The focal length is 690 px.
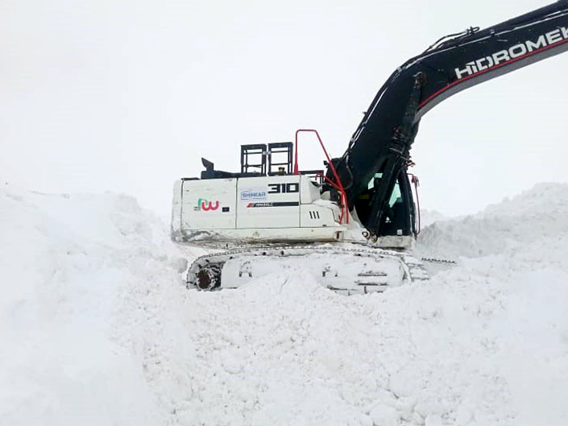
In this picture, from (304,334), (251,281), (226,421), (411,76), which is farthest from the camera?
(411,76)

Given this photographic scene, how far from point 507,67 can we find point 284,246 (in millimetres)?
4145

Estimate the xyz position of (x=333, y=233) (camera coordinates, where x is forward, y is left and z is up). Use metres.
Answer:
(9.05, -0.64, -0.27)

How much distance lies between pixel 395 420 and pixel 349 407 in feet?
1.24

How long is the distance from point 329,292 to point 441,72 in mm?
4468

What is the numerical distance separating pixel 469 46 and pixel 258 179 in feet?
12.0

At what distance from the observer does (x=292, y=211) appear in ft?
30.0

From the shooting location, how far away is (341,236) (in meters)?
9.11

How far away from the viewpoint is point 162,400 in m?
5.04

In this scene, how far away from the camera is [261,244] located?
30.7 ft

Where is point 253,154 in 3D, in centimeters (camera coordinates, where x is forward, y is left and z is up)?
(958, 43, 82)

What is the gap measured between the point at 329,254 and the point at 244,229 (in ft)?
4.38

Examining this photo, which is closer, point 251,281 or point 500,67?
point 251,281

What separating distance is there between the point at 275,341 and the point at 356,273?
2607 mm

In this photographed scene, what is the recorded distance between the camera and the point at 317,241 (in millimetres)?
9175

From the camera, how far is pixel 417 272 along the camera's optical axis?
27.8 ft

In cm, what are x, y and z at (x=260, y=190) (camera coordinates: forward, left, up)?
(924, 31, 30)

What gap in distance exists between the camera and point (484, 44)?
9.89 m

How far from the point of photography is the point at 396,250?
974 centimetres

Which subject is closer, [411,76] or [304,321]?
[304,321]

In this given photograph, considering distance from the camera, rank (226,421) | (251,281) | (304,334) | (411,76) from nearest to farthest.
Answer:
1. (226,421)
2. (304,334)
3. (251,281)
4. (411,76)

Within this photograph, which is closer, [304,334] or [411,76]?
[304,334]

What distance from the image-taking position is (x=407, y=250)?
974cm
